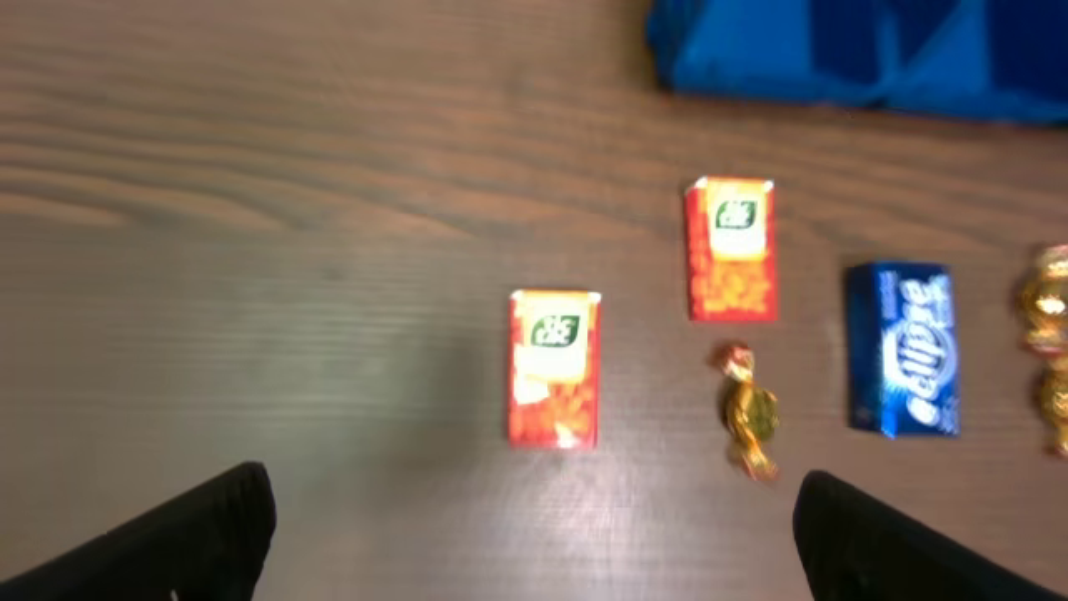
If you stood in front of the camera looking at it, would the gold twist be on your left?
yes

To keep the gold twist in view, which half of the photo should you cover, the left or right?
left

